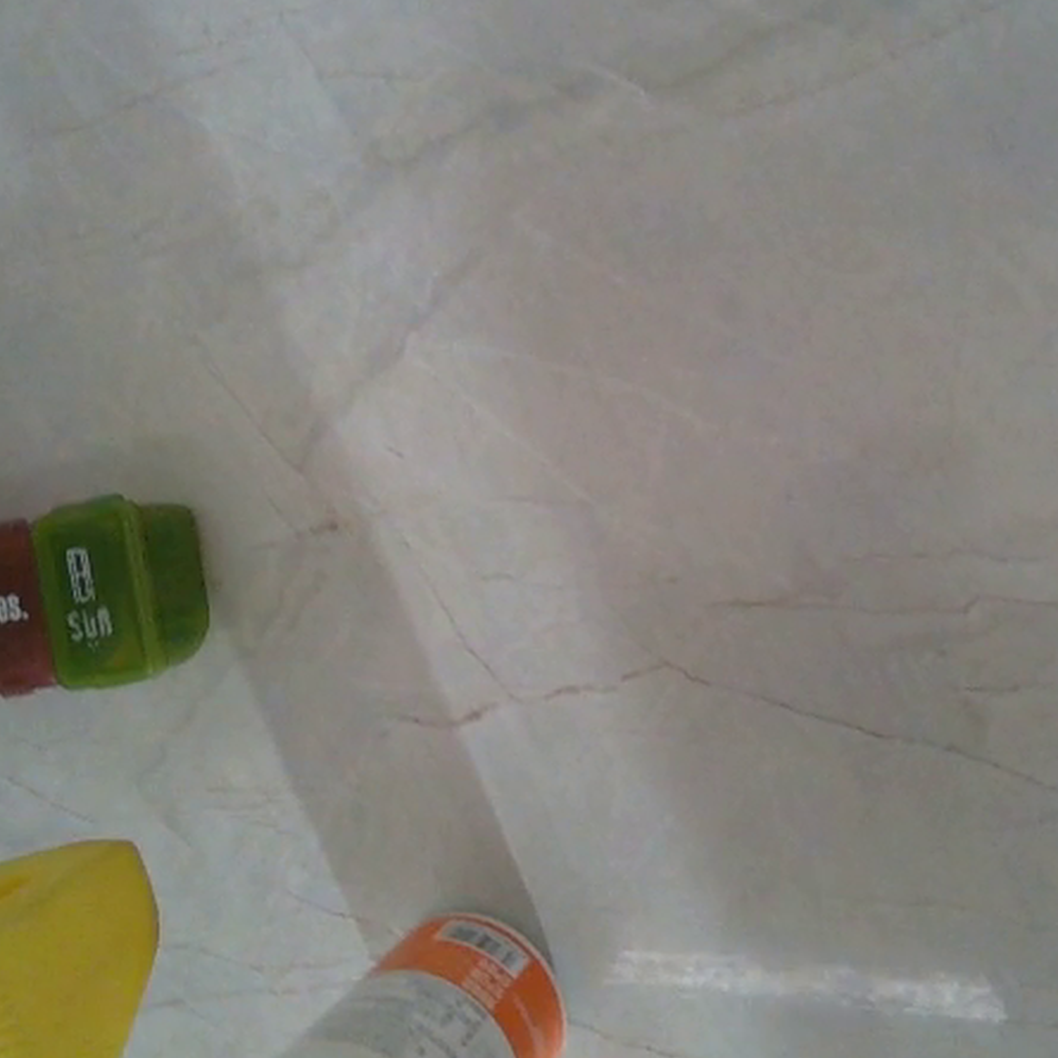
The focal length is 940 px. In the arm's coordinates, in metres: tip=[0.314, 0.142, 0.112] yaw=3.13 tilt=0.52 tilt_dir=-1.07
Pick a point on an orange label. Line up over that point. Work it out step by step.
Orange label: pixel (479, 954)
Going straight down, the gripper lands at: (745, 703)
Offset right in the picture ≈ -0.052 m
Offset up in the picture ≈ -0.052 m
Picture right, in the arm's axes = (cos(yaw), sin(yaw)) = (cos(3.13), sin(3.13)) = (-1.000, 0.012)
Picture up, in the arm's axes = (-sin(yaw), cos(yaw)) = (-0.012, -1.000)
Move = offset right * picture right + offset up * picture up = -0.052 * (-1.000, 0.012) + (-0.052) * (-0.012, -1.000) = (0.053, 0.051) m
Target = tip + move = (0.314, 0.142) + (0.053, 0.051) = (0.367, 0.193) m
Length of the move = sqrt(0.053^2 + 0.051^2) = 0.074 m
Lined up before moving (within 0.02 m)? 0.074 >= 0.02, so no
